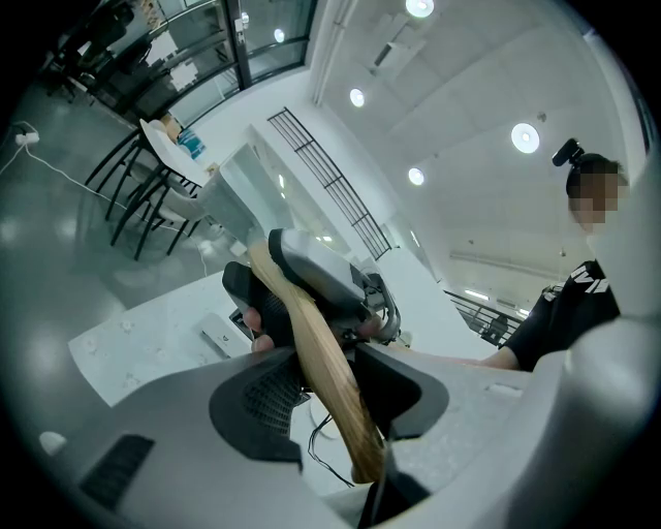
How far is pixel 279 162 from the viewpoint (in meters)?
4.344

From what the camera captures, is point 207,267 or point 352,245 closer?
point 207,267

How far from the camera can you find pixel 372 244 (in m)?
5.362

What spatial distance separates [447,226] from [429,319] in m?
4.662

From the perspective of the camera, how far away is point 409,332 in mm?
2488

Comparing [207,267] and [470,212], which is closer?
[207,267]

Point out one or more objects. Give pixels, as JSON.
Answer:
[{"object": "wooden handle", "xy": [315, 361]}]

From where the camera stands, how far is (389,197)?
529.1 cm

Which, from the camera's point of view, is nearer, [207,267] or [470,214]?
[207,267]

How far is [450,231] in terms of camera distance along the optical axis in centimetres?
515.1

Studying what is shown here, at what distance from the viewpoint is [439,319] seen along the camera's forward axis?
2.281 metres

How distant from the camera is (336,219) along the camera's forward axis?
4728 millimetres

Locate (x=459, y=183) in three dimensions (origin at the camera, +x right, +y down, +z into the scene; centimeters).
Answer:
(395.1, -256.4, 361.0)

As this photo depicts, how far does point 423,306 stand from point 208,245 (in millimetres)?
3898

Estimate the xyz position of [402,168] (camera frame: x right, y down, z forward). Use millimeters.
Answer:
(2626, -3542, 4773)

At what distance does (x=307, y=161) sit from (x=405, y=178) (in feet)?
11.454

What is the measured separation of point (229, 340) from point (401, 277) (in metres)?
4.145

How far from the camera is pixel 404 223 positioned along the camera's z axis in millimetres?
5849
